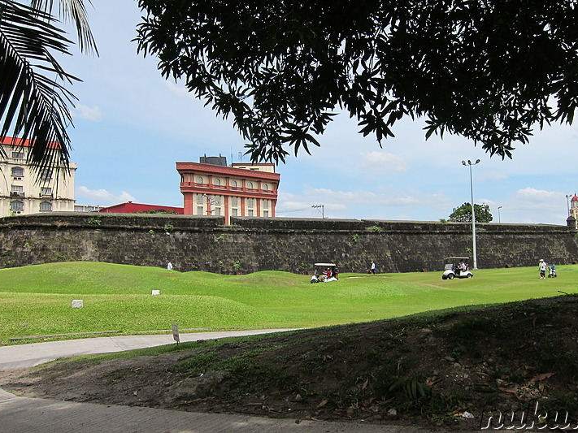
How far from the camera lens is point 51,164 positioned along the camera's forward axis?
4404mm

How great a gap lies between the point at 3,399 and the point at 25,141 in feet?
9.71

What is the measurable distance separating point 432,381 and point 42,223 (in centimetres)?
2643

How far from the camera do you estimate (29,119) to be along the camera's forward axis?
417cm

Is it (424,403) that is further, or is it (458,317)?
(458,317)

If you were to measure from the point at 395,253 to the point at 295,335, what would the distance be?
28638 millimetres

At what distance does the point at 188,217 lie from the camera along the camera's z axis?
96.0 feet

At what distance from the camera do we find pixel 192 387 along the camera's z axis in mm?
4515

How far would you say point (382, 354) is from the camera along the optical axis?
423 centimetres

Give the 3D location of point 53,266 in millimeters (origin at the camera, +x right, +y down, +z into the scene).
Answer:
(-10333, 2176, 20989)

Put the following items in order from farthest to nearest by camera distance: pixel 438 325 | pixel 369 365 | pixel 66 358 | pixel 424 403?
pixel 66 358 > pixel 438 325 > pixel 369 365 > pixel 424 403

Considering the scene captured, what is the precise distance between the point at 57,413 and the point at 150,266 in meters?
22.2

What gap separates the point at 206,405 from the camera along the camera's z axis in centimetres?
409

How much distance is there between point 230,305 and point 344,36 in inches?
460

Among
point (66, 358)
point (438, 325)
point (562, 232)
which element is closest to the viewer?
point (438, 325)

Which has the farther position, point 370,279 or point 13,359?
point 370,279

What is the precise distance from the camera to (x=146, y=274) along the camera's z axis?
20784 millimetres

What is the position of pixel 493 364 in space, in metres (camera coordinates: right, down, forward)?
(1.65, 1.20, 3.77)

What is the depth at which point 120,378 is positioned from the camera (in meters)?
5.48

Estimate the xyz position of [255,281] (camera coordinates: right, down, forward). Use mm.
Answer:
(-1439, 2819, 20499)

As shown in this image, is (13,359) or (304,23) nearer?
(304,23)

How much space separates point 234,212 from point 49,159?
208 ft

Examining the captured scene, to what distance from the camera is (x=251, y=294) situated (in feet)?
61.7
